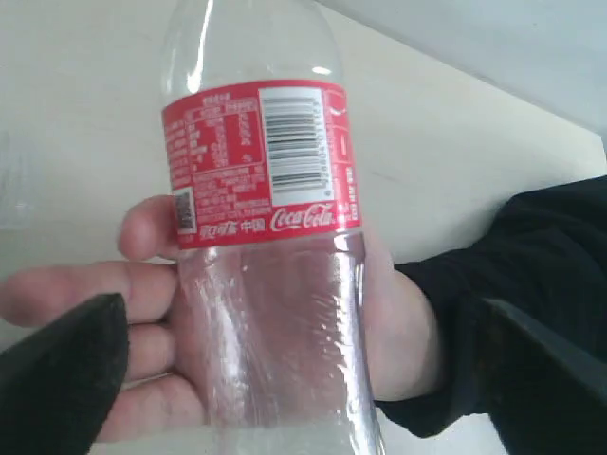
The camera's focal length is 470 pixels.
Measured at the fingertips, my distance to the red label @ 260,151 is 2in.
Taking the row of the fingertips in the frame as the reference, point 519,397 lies below it.
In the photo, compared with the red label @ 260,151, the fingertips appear lower.
